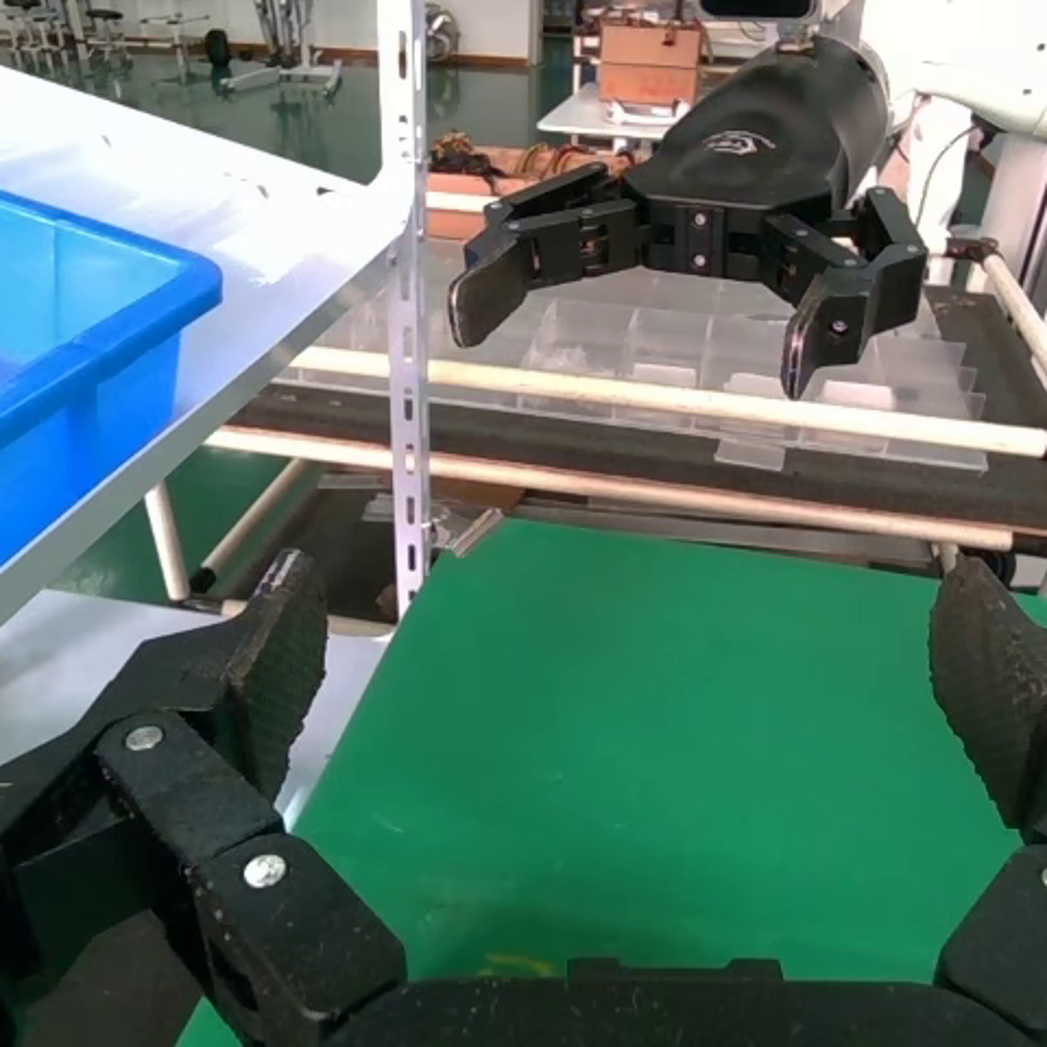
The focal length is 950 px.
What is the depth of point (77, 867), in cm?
9.9
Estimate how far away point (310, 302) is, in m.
0.490
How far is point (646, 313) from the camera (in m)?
1.233
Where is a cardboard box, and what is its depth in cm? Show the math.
Location: (646, 53)
Opposite edges: (600, 65), (699, 65)
Size in the image = 699 - 600 = 99 px
Actual size ≈ 31.7 cm
Depth = focal length · actual size / size in the image = 950 · 31.7 / 99 = 304.2 cm
